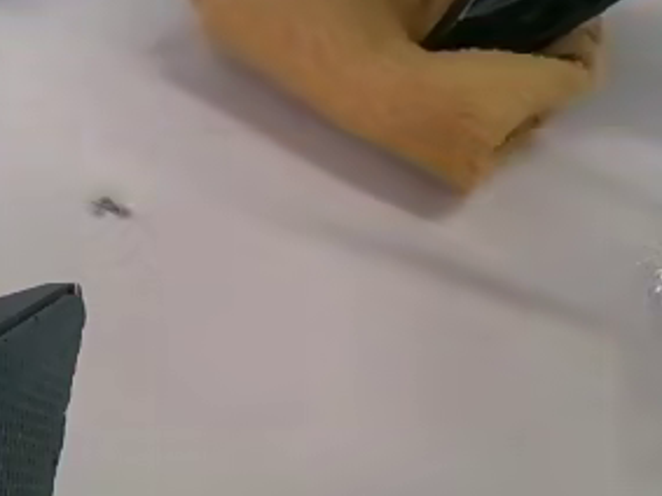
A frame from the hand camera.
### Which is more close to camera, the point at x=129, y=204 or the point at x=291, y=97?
point at x=129, y=204

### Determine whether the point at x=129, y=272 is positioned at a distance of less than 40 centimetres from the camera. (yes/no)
Yes.

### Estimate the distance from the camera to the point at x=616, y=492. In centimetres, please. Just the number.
15.8

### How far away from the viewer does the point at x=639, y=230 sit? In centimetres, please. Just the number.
21.3

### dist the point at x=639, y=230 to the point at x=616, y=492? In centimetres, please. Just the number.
7.5

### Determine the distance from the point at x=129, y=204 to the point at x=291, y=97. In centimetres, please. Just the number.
5.6

